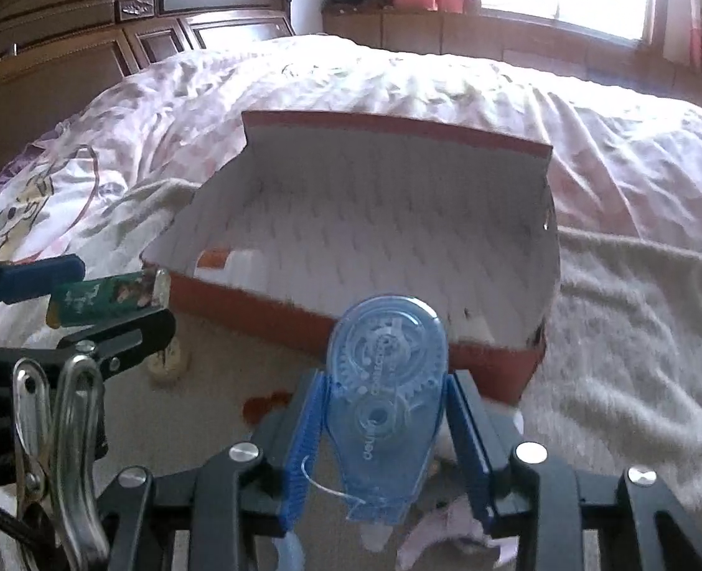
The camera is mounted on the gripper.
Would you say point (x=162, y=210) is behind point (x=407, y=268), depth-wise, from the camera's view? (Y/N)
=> Y
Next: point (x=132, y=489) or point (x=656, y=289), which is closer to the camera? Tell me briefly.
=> Point (x=132, y=489) sits closer.
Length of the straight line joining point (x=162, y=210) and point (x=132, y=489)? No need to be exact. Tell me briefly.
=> I get 0.38 m.
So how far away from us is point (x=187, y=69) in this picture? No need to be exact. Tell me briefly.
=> 0.66 m, roughly.
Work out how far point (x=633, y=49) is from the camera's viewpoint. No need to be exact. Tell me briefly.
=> Depth: 1.45 m.
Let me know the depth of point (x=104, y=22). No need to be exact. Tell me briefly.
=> Point (x=104, y=22) sits about 0.78 m away.
